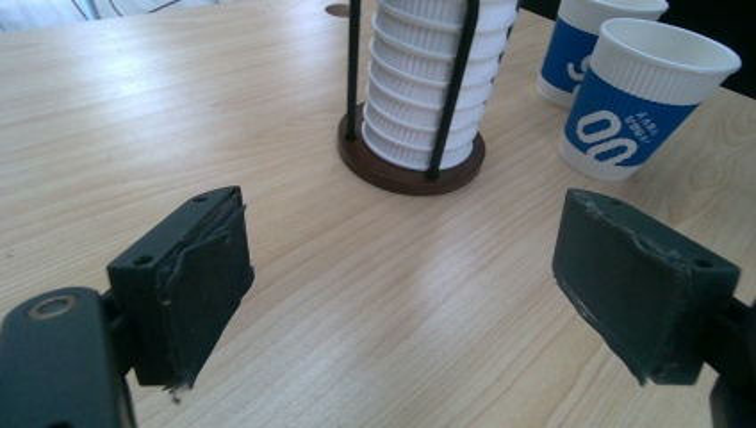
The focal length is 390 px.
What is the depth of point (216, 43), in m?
0.374
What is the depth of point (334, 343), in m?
0.174
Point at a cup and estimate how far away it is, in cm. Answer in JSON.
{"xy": [660, 66], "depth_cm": 21.8}
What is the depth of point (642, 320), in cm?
7.1
